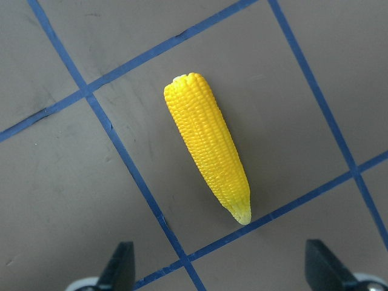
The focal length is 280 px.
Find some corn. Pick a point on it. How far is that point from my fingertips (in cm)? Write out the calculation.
Where the fingertips would meet: at (217, 246), depth ≈ 16.0 cm
Corn: at (209, 148), depth ≈ 29.7 cm
Forward = object depth − fingertip depth = 29.7 − 16.0 = 13.7 cm
Right of the fingertips ≈ 0.2 cm
Down from the fingertips ≈ -5.4 cm
Total distance = √(forward² + right² + down²) = √(13.7² + 0.2² + (-5.4)²) = 14.7 cm
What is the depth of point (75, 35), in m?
0.32
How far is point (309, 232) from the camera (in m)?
0.35
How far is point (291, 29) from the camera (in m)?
0.33
